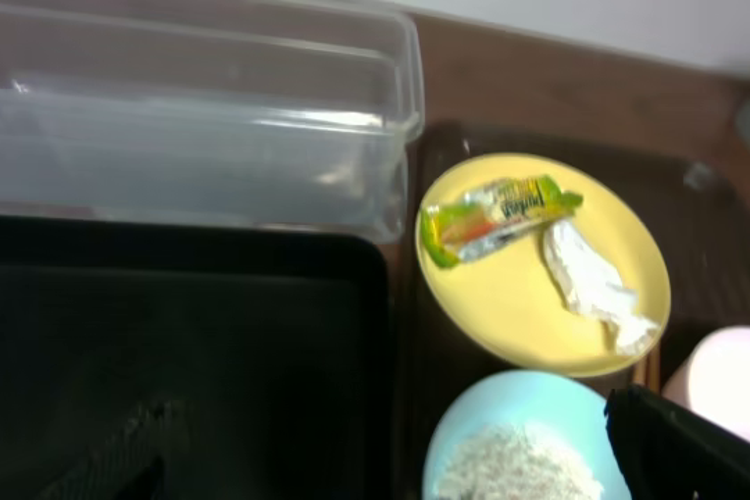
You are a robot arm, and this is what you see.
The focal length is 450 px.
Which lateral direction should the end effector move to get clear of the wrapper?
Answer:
left
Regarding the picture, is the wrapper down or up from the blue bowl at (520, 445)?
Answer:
up
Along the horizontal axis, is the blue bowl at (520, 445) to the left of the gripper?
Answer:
no
